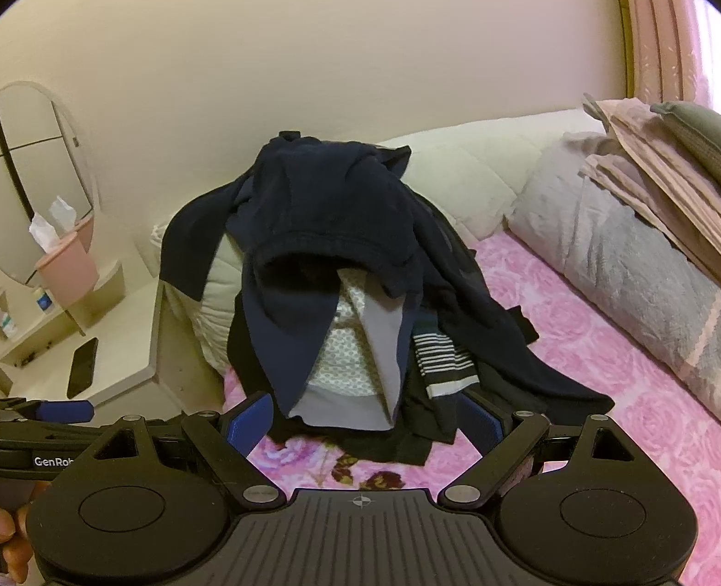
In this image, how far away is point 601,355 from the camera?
581 mm

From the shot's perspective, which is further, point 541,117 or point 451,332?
point 541,117

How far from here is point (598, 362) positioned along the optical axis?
1.873ft

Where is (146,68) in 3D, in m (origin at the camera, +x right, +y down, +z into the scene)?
(-0.491, -0.530, 0.552)

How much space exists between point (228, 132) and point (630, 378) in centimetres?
105.0

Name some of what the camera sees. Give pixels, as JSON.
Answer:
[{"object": "oval mirror", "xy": [36, 179]}]

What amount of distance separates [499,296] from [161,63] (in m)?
0.98

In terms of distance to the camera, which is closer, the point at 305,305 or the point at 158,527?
the point at 158,527

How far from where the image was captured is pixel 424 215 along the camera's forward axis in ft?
1.83

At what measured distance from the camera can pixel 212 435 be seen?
76mm

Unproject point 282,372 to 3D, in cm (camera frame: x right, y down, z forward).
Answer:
(-11.6, 11.8, 49.5)

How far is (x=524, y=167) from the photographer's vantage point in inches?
34.53

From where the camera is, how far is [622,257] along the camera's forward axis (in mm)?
601

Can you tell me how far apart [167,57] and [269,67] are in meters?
0.26

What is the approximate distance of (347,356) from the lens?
0.52 meters

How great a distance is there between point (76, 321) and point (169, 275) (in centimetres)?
32.3

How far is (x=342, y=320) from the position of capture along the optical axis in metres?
0.51

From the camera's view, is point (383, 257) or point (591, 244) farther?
point (591, 244)
